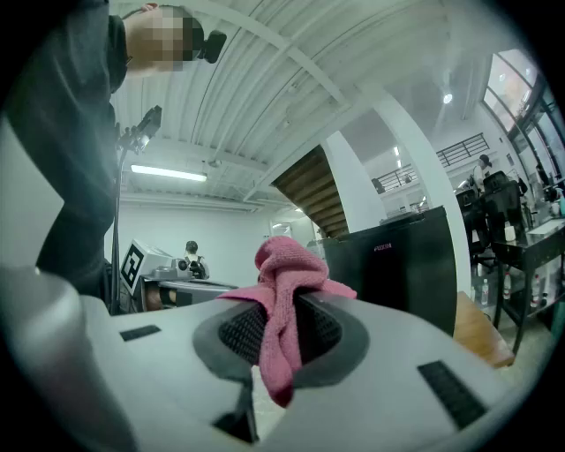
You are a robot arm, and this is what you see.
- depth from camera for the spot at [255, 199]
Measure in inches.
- The camera is 134.0 inches from the spot at [255, 199].
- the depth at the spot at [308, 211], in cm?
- 335.8 centimetres.
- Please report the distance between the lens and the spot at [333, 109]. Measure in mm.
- It's about 1370 millimetres away.
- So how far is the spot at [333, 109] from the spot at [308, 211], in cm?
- Best guess: 232.8 centimetres.
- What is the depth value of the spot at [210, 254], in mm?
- I'd say 2943 millimetres.
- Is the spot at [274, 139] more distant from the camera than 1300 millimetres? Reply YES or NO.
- YES.
